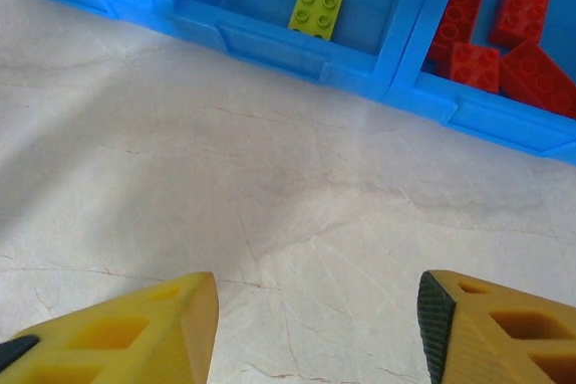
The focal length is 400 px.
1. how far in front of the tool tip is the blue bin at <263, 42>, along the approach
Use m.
0.18 m
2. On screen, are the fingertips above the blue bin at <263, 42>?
no
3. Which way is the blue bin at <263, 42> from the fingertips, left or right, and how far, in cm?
3 cm left
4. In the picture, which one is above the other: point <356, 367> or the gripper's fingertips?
the gripper's fingertips
